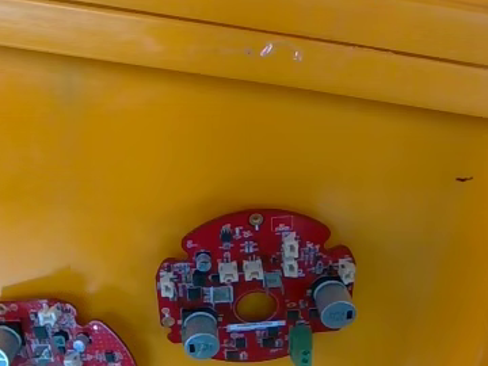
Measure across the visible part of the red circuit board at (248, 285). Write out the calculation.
Real size ≈ 9.2 cm
Edges: (156, 285), (353, 285)
Apparent size = 353 − 156 = 197 px
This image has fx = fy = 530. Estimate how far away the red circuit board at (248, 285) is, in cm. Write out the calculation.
Depth = focal length × real size ÷ apparent size = 530 × 9.2 ÷ 197 = 24.8 cm
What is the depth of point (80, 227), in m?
0.247
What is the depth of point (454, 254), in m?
0.258
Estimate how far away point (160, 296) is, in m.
0.248
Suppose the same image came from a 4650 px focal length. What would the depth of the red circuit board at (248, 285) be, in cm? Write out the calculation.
Depth = focal length × real size ÷ apparent size = 4650 × 9.2 ÷ 197 = 217.2 cm
